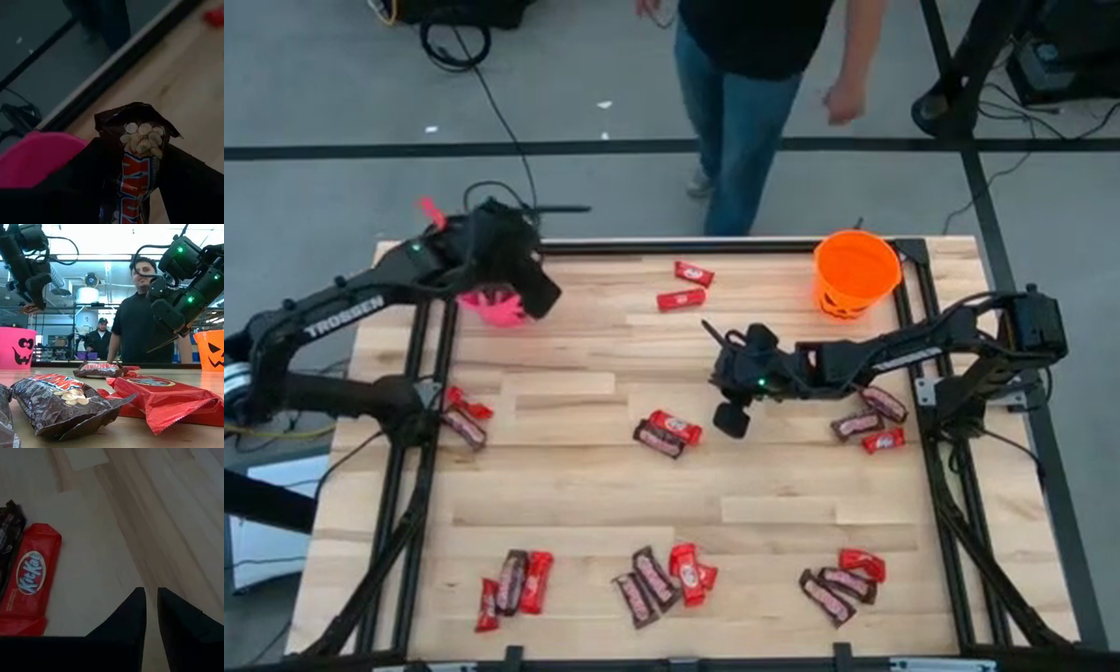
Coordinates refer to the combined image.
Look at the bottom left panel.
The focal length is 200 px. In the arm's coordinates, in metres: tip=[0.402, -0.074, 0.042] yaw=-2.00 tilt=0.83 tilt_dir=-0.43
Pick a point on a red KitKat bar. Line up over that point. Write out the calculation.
Red KitKat bar: at (25, 580)
Going straight down, the gripper lands at: (147, 616)
Gap right in the picture ≈ -0.094 m
Gap up in the picture ≈ 0.024 m
Picture right, in the arm's axes = (cos(yaw), sin(yaw)) = (cos(-2.00), sin(-2.00)) = (-0.416, -0.909)
Picture up, in the arm's axes = (-sin(yaw), cos(yaw)) = (0.909, -0.416)
Move = gap right × picture right + gap up × picture up = -0.094 × (-0.416, -0.909) + 0.024 × (0.909, -0.416) = (0.061, 0.075) m
Goal = tip + move = (0.402, -0.074) + (0.061, 0.075) = (0.463, 0.001) m
Distance to move = √(0.061² + 0.075²) = 0.097 m
Lined up before the move (within 0.02 m)? 0.097 ≥ 0.02, so no
